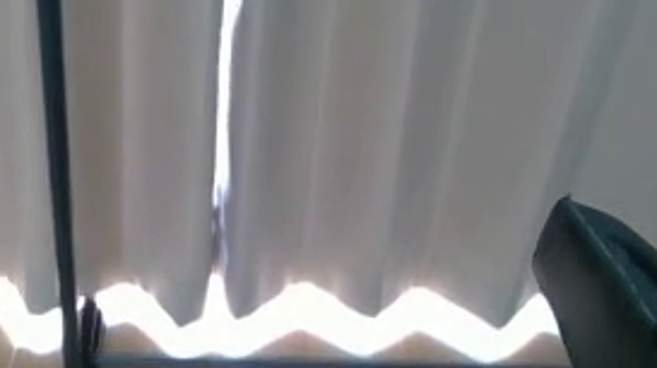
Distance of point (417, 270) from the lens in centimeters? Leave out the unit. -> 111.2
Can you measure point (1, 32) to point (424, 157) in centimeters? Leave out the unit. -> 52.3
Along the viewing direction, how far away is point (292, 354) in centimeters? Leave out the unit. -> 107.0
camera to point (424, 157) distance pls
I need it in centimeters. Leave out the unit. -> 100.8
